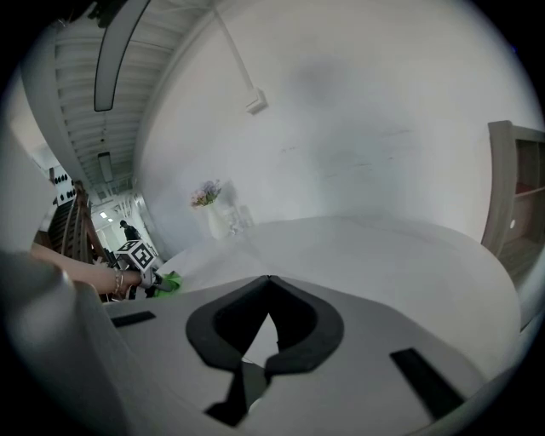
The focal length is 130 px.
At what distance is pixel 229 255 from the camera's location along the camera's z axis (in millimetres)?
481

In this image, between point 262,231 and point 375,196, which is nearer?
point 375,196

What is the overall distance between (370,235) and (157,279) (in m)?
0.619

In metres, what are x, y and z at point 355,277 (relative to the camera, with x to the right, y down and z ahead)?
(0.172, 0.128, 0.214)

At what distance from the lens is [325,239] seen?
37.3 cm

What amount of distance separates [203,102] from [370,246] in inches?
42.51

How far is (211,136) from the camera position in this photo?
26.26 inches

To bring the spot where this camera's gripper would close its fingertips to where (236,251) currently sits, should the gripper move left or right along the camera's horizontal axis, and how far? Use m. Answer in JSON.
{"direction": "left", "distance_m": 0.126}

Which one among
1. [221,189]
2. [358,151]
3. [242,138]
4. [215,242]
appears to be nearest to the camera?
[358,151]

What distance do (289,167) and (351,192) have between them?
27.6 centimetres

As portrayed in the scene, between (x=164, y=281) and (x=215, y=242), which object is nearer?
(x=164, y=281)

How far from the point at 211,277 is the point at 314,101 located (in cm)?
72.8

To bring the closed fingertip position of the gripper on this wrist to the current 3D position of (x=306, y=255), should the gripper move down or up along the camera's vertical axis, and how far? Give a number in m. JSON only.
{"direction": "down", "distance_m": 0.063}

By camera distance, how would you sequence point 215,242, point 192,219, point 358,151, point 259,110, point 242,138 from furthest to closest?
point 192,219, point 215,242, point 242,138, point 259,110, point 358,151

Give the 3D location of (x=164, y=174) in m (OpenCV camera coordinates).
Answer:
(-1.154, -0.426, 1.150)

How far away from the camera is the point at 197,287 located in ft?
1.100

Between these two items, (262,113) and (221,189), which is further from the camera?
(221,189)

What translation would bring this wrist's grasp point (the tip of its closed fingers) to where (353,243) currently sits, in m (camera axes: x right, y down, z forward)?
(0.235, 0.027, 0.201)

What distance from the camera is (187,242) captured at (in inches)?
55.22

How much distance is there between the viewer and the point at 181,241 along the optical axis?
1.517 metres

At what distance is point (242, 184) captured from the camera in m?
0.687

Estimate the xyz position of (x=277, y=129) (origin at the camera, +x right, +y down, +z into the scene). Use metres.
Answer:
(0.032, -0.359, 0.493)

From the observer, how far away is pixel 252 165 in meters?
0.614

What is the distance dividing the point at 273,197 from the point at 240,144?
0.325 m

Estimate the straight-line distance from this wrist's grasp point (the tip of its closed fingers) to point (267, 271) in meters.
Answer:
0.243

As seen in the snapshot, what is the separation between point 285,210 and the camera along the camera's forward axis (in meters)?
0.619

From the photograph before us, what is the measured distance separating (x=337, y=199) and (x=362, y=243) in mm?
235
